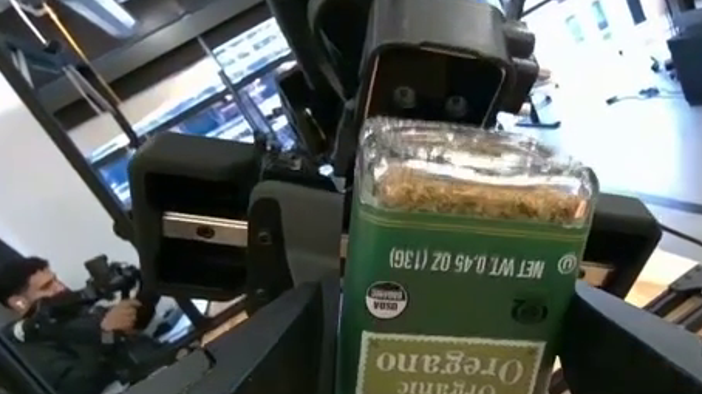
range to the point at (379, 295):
84mm
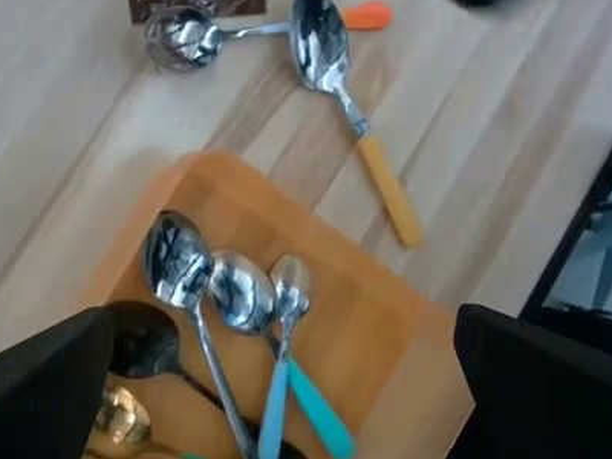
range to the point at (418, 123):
365mm
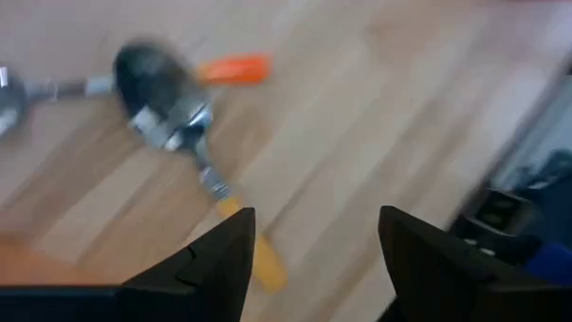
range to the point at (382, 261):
301mm
